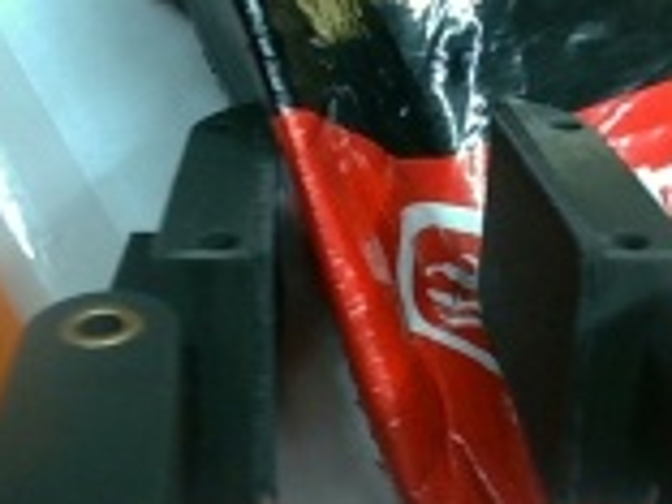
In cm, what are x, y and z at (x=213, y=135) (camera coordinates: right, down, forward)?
(-1.3, -1.2, 9.7)

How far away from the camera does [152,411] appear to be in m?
0.065

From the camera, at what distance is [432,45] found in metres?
0.112

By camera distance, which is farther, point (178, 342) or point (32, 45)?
point (32, 45)

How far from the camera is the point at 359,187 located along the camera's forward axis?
0.315 ft

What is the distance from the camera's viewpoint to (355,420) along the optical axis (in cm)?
10.0

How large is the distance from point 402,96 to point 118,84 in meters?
0.035

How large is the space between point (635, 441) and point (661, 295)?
0.014 m

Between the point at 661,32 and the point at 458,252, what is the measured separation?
42 millimetres

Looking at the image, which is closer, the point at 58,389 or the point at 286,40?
the point at 58,389

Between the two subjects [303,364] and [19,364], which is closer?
[19,364]

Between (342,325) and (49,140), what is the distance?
4.3cm

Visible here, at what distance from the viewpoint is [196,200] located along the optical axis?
85 mm

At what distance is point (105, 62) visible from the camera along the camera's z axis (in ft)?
0.371

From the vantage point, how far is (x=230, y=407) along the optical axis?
8.0 centimetres

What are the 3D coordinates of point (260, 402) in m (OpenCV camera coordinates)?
(-0.006, 0.013, 0.080)

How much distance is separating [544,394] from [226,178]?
3.5cm

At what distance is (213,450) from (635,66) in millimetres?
69

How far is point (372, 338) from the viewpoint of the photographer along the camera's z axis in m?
0.089

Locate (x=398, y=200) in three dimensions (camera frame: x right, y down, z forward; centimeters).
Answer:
(0.6, -0.5, 9.8)

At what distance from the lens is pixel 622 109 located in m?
0.111
